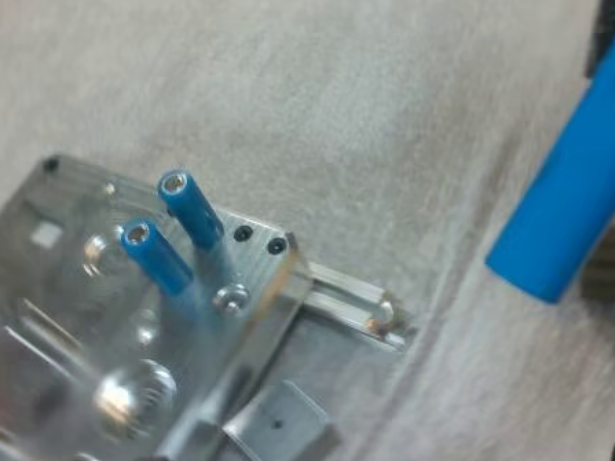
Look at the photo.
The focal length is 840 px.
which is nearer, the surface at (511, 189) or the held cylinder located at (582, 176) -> the held cylinder located at (582, 176)
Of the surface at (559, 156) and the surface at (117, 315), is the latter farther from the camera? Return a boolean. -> true
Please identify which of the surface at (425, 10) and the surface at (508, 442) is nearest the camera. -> the surface at (508, 442)
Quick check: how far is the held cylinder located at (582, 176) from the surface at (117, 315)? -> 32.3 cm
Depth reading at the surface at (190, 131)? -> 58.1 cm
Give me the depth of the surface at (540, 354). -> 43.1 cm
